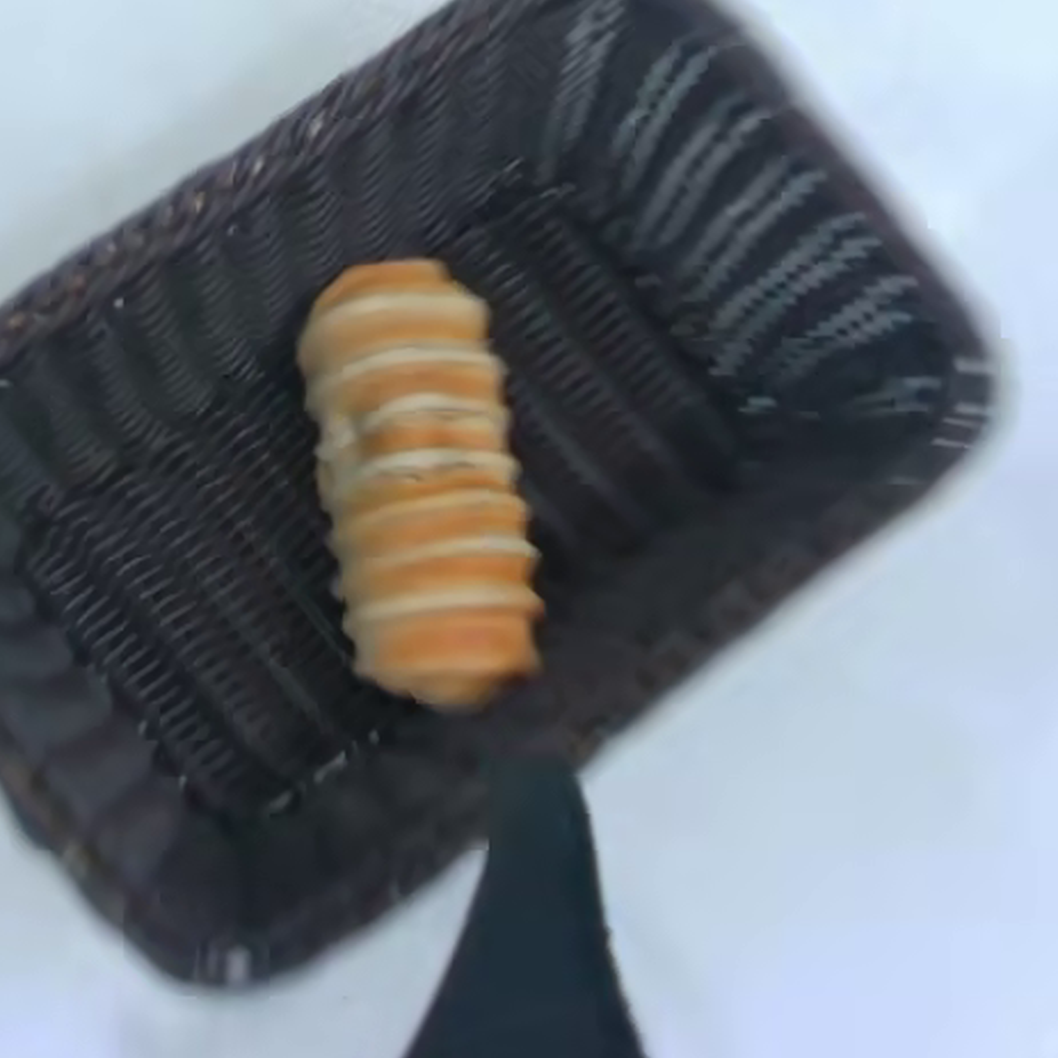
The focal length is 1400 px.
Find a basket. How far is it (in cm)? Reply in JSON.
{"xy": [71, 590], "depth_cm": 50.3}
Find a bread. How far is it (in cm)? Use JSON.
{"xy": [423, 513], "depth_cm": 46.0}
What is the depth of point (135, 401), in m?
0.49
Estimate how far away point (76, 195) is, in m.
0.53
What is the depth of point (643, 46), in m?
0.47
